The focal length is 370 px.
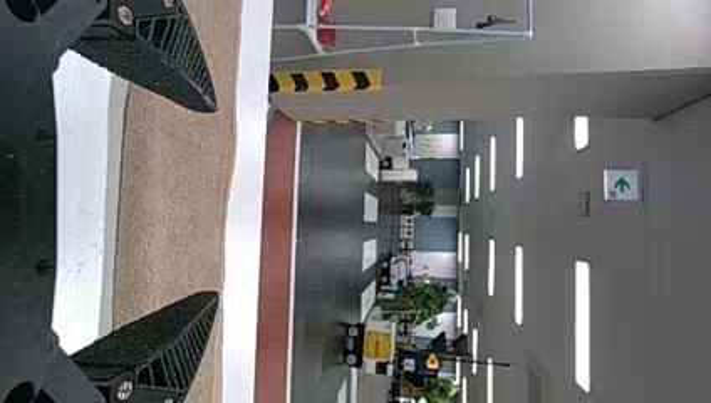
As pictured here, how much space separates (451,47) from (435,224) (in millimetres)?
11978

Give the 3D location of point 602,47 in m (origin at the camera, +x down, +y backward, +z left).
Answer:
(-0.798, -1.892, -1.269)

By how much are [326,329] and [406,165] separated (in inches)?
229.25

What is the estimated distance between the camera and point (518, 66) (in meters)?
1.968

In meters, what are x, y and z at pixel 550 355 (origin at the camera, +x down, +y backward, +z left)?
(1.952, -4.547, -2.391)

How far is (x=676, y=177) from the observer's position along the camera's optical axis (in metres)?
2.343

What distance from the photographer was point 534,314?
17.204 feet

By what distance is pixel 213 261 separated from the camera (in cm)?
43.8

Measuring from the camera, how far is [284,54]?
2.189 m

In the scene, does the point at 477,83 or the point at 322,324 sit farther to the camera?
the point at 322,324

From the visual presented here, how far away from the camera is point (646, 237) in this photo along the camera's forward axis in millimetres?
2652

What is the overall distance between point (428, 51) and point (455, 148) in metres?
11.558

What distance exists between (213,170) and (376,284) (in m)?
8.178

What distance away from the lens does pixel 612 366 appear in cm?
306.4

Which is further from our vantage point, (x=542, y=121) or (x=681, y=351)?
(x=542, y=121)

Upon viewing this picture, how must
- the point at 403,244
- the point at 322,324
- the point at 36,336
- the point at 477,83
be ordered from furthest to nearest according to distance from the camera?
1. the point at 403,244
2. the point at 322,324
3. the point at 477,83
4. the point at 36,336

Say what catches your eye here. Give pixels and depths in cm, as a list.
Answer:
- towel (171, 202): 35.6 cm

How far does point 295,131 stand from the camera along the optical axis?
122.84 inches
